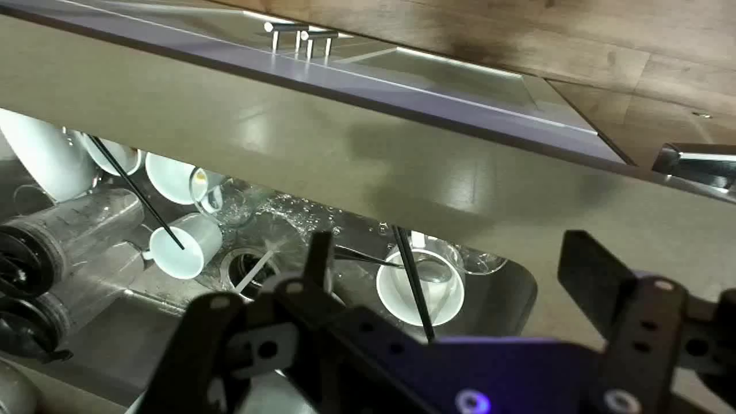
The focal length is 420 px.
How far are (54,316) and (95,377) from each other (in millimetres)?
126

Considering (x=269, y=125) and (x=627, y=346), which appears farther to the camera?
(x=269, y=125)

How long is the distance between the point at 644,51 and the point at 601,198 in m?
0.998

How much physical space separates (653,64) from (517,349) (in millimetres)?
1182

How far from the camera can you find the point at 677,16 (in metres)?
0.965

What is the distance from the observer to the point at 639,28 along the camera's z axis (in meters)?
0.992

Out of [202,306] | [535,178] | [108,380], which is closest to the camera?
[202,306]

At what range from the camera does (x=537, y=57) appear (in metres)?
1.067

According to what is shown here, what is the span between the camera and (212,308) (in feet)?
0.344

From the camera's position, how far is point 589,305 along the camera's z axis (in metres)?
0.141

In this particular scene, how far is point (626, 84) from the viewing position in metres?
1.041

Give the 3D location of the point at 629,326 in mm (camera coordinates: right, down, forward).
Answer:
(57, 26, 93)

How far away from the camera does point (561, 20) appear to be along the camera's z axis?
1.024 metres

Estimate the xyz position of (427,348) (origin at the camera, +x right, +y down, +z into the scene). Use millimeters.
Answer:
(11, 28, 84)

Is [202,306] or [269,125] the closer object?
[202,306]

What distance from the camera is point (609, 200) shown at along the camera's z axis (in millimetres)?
238
